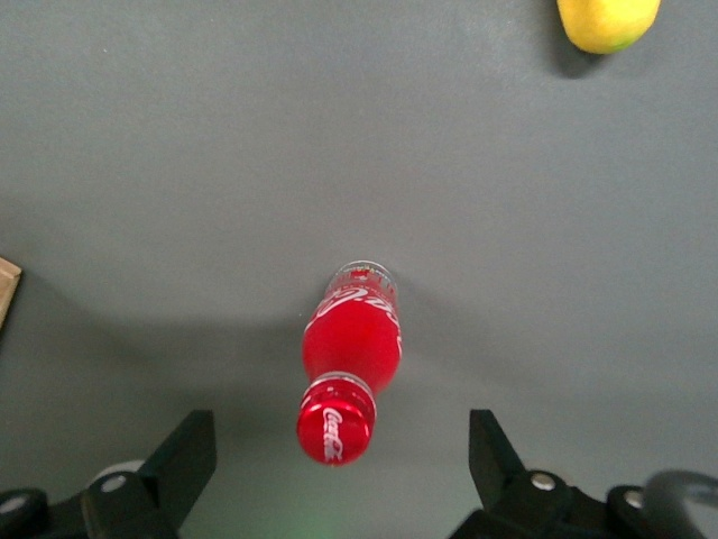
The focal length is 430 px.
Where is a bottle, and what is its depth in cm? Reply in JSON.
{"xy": [352, 334], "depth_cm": 19.8}
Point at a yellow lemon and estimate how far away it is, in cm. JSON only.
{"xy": [601, 27], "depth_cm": 25.8}
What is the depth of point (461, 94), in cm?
30.2
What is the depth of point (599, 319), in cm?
33.6
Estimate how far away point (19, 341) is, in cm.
34.9
